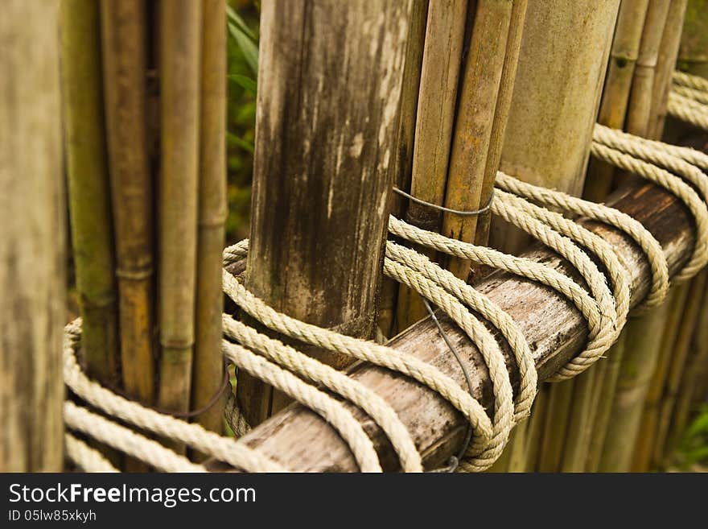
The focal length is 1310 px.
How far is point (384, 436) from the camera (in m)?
0.667
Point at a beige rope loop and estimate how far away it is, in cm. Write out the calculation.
Position in the image: (362, 354)
Opposite edges: (224, 289), (490, 422)
Size in pixels = sqrt((490 - 224)^2 + (422 - 289)^2) = 297 px
Real size: about 16.0 cm
Distance from the camera = focal length * real size / size in pixels = 1310 * 16.0 / 297 = 70.6 cm
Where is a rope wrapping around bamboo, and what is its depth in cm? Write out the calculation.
Position in the image: (155, 418)
Opposite edges: (63, 365), (284, 471)
Size in pixels = sqrt((284 - 63)^2 + (471 - 365)^2) = 245 px
Real size: about 11.8 cm
Distance from the camera = focal length * real size / size in pixels = 1310 * 11.8 / 245 = 63.1 cm
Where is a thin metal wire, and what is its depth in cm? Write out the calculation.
Position in the image: (469, 382)
Opposite edges: (424, 298), (456, 469)
Size in pixels = sqrt((456 - 424)^2 + (469 - 298)^2) = 174 px
Real size: about 9.6 cm
Distance from the camera = focal length * real size / size in pixels = 1310 * 9.6 / 174 = 72.3 cm
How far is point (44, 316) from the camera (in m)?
0.560
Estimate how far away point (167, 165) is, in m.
0.594
